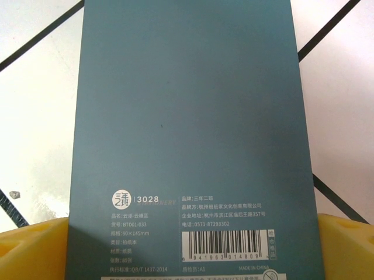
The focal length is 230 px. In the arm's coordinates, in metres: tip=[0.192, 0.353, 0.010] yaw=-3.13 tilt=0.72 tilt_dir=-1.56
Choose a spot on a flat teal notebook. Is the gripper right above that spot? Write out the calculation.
Flat teal notebook: at (187, 117)
Spot straight below the gripper: (191, 227)
Error right in the image ≈ -0.001 m
Error up in the image ≈ 0.045 m
Image right, in the arm's axes = (cos(yaw), sin(yaw)) = (cos(-3.13), sin(-3.13)) = (-1.000, -0.012)
Image up, in the arm's axes = (-sin(yaw), cos(yaw)) = (0.012, -1.000)
Move = error right · image right + error up · image up = -0.001 · (-1.000, -0.012) + 0.045 · (0.012, -1.000) = (0.002, -0.045) m
New position = tip + move = (0.192, 0.353) + (0.002, -0.045) = (0.194, 0.308) m
Length of the move = √(0.002² + (-0.045)²) = 0.045 m
Lined up (within 0.02 m)? 0.045 ≥ 0.02, so no
